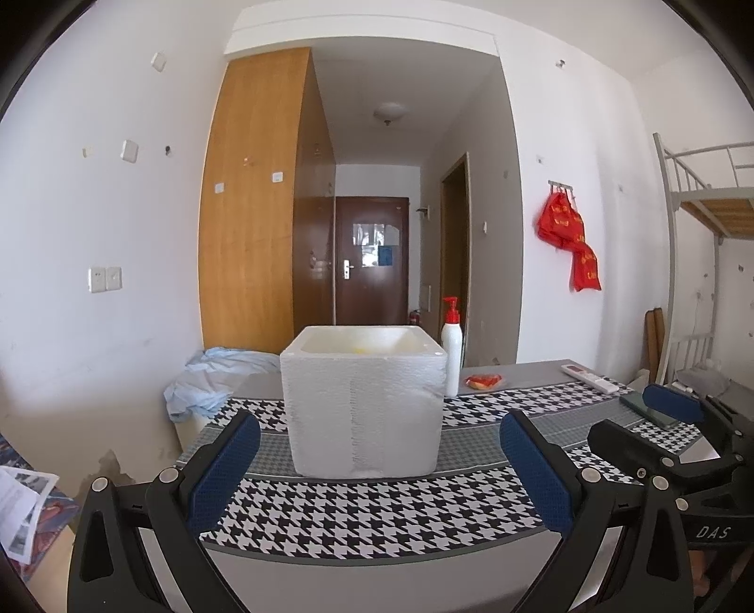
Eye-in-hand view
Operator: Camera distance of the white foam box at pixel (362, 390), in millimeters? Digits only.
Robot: 298
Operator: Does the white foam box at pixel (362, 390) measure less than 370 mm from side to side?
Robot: yes
